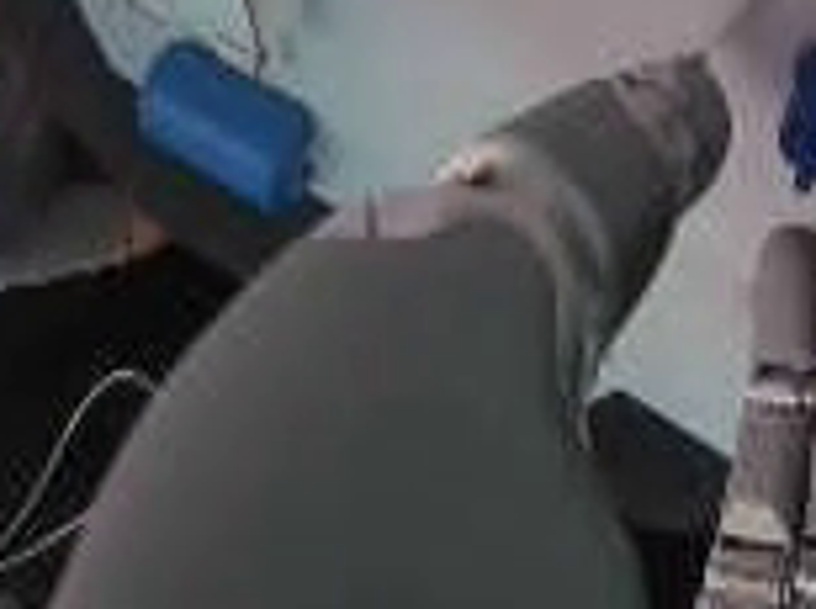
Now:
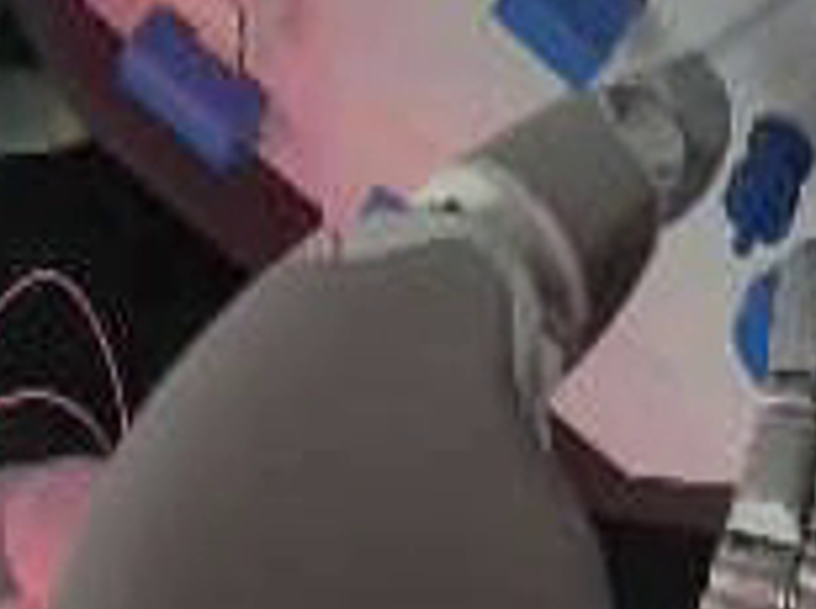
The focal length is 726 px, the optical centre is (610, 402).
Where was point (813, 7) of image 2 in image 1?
out of view
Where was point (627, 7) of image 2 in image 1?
out of view
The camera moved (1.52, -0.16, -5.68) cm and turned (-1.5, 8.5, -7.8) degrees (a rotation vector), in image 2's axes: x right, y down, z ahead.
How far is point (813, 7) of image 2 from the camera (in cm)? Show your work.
In image 1: out of view, so can't triangulate
Depth ≈ 11.5 cm
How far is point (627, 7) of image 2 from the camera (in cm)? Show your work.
In image 1: out of view, so can't triangulate
Depth ≈ 12.1 cm
